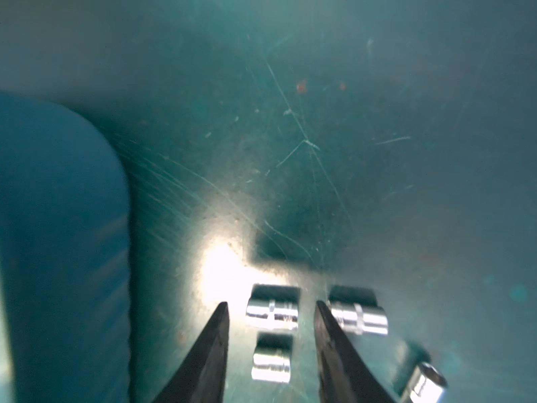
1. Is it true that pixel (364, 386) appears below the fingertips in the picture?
Yes
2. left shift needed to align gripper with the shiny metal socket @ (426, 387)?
No
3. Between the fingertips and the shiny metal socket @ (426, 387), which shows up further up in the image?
The fingertips
